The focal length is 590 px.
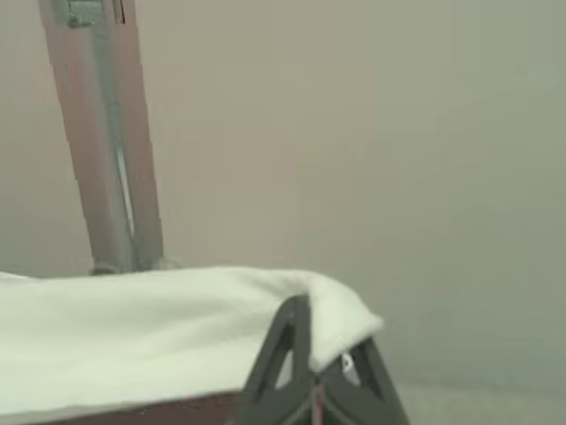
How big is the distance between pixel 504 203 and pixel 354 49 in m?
0.190

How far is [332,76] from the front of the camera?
0.497 metres

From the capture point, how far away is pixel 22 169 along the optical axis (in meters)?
0.572

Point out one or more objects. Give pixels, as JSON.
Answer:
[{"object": "garment", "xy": [58, 346]}]

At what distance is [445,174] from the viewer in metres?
0.522

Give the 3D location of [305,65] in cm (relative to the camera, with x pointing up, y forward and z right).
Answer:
(12.0, 49.6, 1.8)

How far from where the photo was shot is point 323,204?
0.551 metres

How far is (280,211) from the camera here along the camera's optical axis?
21.92 inches

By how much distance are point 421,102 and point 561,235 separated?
0.594 ft

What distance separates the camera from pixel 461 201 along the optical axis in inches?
20.93

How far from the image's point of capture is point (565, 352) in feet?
1.884

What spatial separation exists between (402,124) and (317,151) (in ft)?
0.251

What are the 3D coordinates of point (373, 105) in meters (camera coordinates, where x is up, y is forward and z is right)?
(0.089, 0.504, 0.076)

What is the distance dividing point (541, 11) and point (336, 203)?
8.86 inches

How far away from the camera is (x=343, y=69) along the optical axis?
19.44 inches
